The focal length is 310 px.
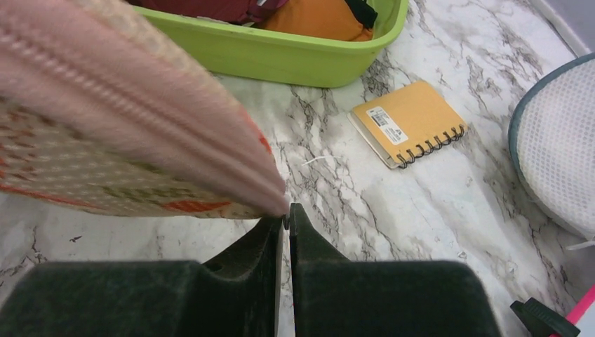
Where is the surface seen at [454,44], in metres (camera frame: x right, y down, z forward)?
(0.210, -0.171, 0.409)

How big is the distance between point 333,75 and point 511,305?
0.834 ft

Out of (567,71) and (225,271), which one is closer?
(225,271)

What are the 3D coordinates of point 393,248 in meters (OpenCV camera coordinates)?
(0.082, 0.068, 0.265)

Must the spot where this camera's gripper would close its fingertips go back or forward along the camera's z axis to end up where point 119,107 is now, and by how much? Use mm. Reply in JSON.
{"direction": "back", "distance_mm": 91}

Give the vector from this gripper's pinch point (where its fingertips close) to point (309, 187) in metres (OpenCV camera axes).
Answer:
(0.016, -0.003, 0.136)

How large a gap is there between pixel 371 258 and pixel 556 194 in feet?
0.51

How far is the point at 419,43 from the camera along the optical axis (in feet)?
1.32

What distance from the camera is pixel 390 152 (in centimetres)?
29.8

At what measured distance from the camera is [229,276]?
6.5cm

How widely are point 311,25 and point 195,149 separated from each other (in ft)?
1.04

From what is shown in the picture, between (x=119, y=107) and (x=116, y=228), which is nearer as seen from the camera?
(x=119, y=107)

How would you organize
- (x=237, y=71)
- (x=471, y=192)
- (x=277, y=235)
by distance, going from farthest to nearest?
(x=237, y=71)
(x=471, y=192)
(x=277, y=235)

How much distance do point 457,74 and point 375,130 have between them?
16.2 cm

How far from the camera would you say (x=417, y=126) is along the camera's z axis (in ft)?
1.04

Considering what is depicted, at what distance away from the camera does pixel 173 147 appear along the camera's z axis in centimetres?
6.8

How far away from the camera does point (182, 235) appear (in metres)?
0.25

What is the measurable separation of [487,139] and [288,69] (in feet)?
0.76

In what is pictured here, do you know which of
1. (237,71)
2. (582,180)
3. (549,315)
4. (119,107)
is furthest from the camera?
(237,71)

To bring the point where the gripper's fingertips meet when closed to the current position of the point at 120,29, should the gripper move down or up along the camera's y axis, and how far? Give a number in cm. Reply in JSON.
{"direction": "up", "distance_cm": 4.4}

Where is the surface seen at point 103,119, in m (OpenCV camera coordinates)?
(-0.038, -0.010, 0.058)

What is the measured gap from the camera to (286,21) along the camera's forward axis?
13.12 inches

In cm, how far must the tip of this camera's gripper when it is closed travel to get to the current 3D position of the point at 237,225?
12.4

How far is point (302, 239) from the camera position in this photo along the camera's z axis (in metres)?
0.10

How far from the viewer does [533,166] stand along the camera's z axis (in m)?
0.25

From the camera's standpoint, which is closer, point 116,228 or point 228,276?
point 228,276

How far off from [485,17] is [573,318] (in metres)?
0.41
